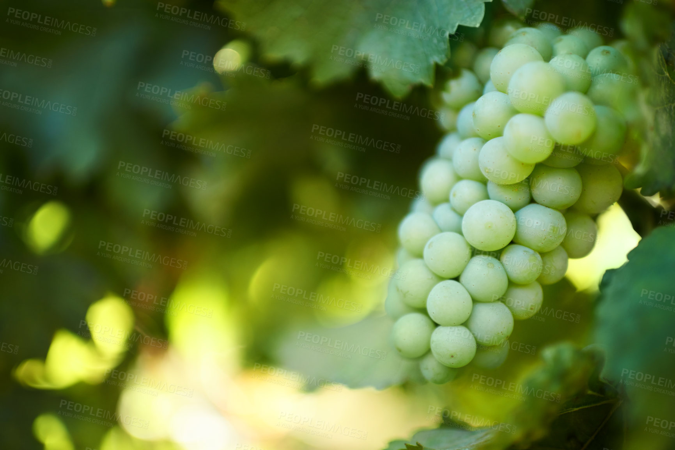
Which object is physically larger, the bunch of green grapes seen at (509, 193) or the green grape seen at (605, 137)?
the bunch of green grapes
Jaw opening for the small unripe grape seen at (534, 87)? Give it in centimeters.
~1.6 centimeters
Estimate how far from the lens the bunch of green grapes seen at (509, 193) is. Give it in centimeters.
~20.2 centimeters
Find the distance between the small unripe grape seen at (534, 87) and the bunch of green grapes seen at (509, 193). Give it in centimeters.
~3.4 centimeters
